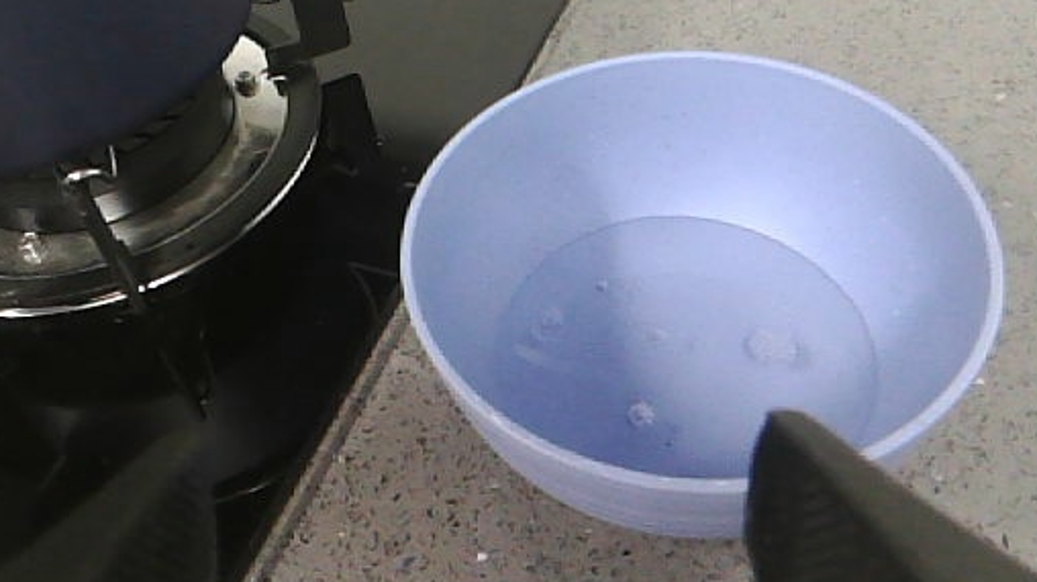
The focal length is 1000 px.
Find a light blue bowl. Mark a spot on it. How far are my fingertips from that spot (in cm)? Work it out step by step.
Where the fingertips would meet: at (491, 493), depth ≈ 11.7 cm
Light blue bowl: at (670, 248), depth ≈ 32.6 cm
Forward = object depth - fingertip depth = 32.6 - 11.7 = 20.9 cm
Right of the fingertips ≈ 6.0 cm
Down from the fingertips ≈ -2.3 cm
Straight-line distance = sqrt(forward^2 + right^2 + down^2) = sqrt(20.9^2 + 6.0^2 + (-2.3)^2) = 21.9 cm
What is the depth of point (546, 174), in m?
0.316
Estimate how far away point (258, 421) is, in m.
0.312
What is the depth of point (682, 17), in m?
0.438
